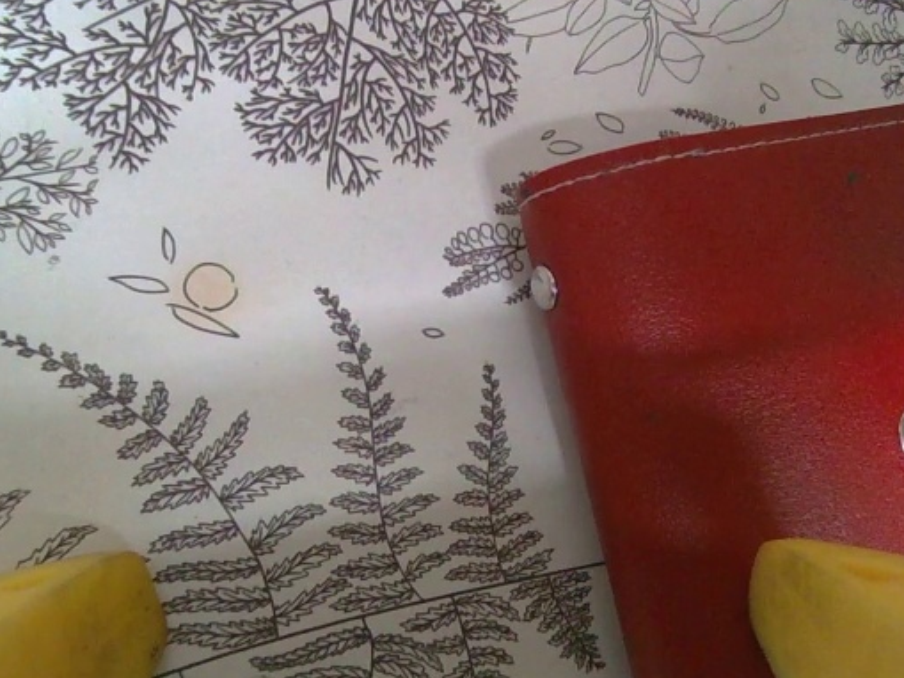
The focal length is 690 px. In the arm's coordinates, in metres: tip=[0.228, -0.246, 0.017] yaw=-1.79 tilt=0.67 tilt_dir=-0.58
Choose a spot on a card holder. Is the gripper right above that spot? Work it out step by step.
Card holder: at (753, 384)
Spot straight below the gripper: (452, 555)
Error right in the picture: about 0.040 m
Error up in the picture: about 0.024 m
Picture right, in the arm's axes = (cos(yaw), sin(yaw)) = (cos(-1.79), sin(-1.79)) = (-0.217, -0.976)
Picture up, in the arm's axes = (-sin(yaw), cos(yaw)) = (0.976, -0.217)
Move = error right * picture right + error up * picture up = 0.040 * (-0.217, -0.976) + 0.024 * (0.976, -0.217) = (0.015, -0.044) m
Target = tip + move = (0.228, -0.246) + (0.015, -0.044) = (0.243, -0.290) m
Length of the move = sqrt(0.015^2 + (-0.044)^2) = 0.046 m
Lined up (within 0.02 m)? 0.046 >= 0.02, so no
